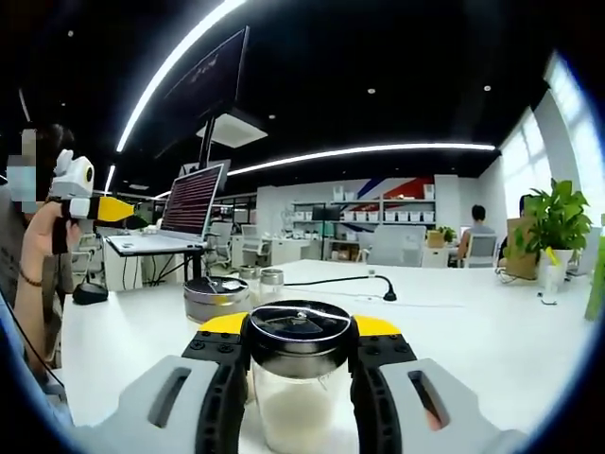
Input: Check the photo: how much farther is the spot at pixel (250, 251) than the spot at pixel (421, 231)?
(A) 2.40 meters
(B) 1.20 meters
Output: A
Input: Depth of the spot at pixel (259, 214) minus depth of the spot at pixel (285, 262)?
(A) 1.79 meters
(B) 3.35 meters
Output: A
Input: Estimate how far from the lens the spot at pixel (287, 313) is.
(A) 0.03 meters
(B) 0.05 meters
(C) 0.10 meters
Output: C
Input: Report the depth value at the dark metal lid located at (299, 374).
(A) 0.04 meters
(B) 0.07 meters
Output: B
